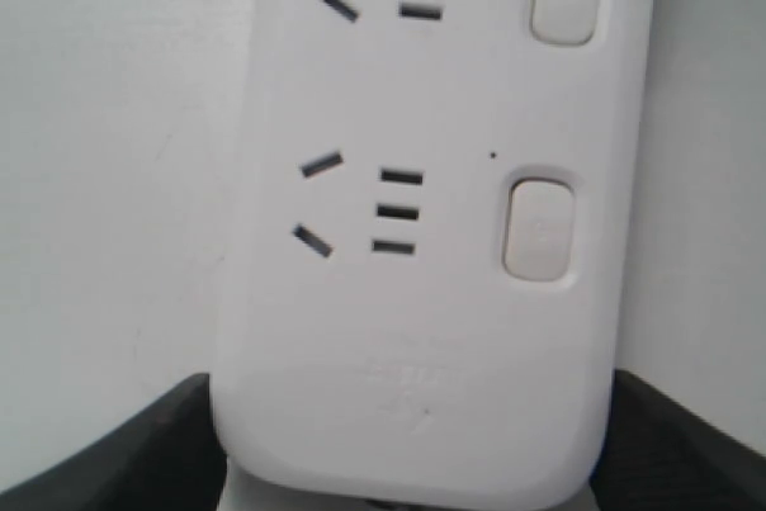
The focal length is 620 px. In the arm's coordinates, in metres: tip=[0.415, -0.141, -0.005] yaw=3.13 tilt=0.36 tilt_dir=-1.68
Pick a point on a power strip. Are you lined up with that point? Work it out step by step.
Power strip: pixel (417, 354)
Where the gripper would land: (412, 442)
Offset right in the image ≈ 0.000 m
Offset up in the image ≈ 0.019 m
Image right, in the arm's axes = (cos(yaw), sin(yaw)) = (cos(3.13), sin(3.13)) = (-1.000, 0.012)
Image up, in the arm's axes = (-sin(yaw), cos(yaw)) = (-0.012, -1.000)
Move = offset right × image right + offset up × image up = 0.000 × (-1.000, 0.012) + 0.019 × (-0.012, -1.000) = (0.000, -0.019) m
Target = tip + move = (0.415, -0.141) + (0.000, -0.019) = (0.415, -0.160) m
Length of the move = √(0.000² + (-0.019)²) = 0.019 m
Lined up (within 0.02 m)? 0.019 < 0.02, so yes
